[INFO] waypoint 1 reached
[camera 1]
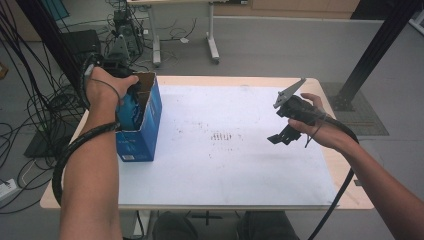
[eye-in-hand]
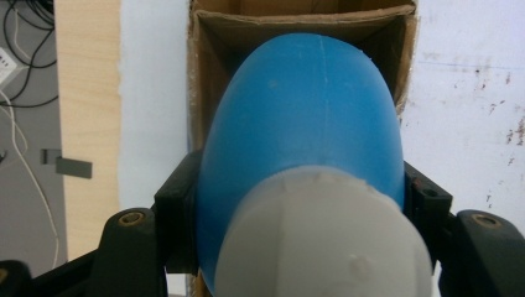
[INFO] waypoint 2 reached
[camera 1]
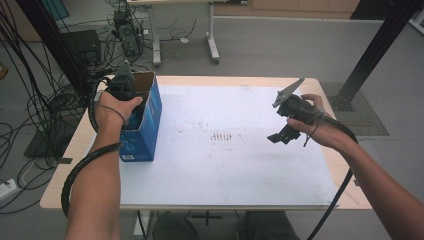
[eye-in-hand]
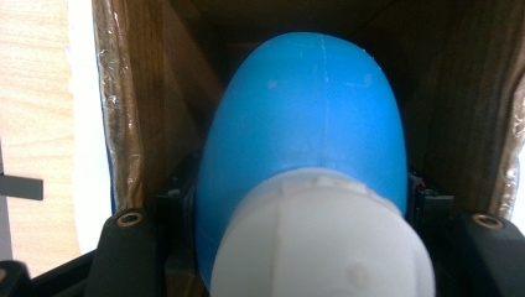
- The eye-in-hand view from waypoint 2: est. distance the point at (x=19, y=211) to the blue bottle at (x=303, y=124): 0.333 m.
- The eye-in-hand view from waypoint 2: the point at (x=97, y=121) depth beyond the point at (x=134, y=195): 0.165 m.
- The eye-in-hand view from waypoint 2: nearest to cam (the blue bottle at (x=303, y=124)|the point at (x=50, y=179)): The blue bottle at (x=303, y=124).
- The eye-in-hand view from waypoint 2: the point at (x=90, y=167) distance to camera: 0.248 m.
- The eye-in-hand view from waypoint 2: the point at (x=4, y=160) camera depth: 0.260 m.
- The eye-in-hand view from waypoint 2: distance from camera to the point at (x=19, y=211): 0.269 m.
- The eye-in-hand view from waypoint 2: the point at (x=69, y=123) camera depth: 0.251 m.
